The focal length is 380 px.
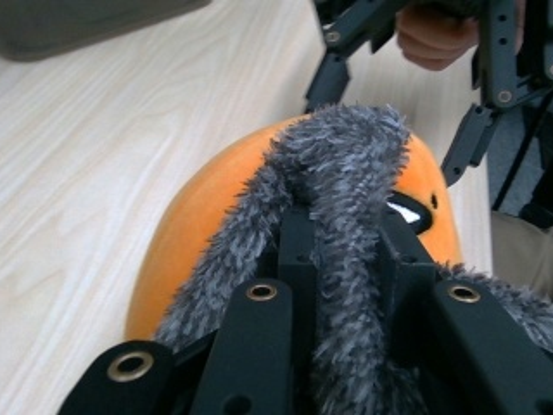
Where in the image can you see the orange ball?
(199, 215)

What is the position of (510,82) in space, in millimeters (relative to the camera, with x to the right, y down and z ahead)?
(100, -53, 151)

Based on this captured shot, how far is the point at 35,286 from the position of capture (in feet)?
0.664

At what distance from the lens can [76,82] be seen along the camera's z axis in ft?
0.962

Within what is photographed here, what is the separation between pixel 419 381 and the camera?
77mm

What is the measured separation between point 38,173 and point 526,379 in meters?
0.269

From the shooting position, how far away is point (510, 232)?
0.353 meters

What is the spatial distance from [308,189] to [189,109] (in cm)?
20.7

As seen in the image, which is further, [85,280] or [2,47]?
[2,47]

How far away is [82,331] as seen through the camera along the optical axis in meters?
0.191

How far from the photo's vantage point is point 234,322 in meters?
0.064

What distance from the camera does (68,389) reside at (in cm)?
17.7

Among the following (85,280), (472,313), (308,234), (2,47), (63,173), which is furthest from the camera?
(2,47)

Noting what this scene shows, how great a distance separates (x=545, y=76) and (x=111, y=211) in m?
0.232

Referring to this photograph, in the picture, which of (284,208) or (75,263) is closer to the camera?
(284,208)

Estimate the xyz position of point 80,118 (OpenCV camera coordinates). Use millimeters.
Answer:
(-136, -62, 272)

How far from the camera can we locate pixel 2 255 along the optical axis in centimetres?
21.1
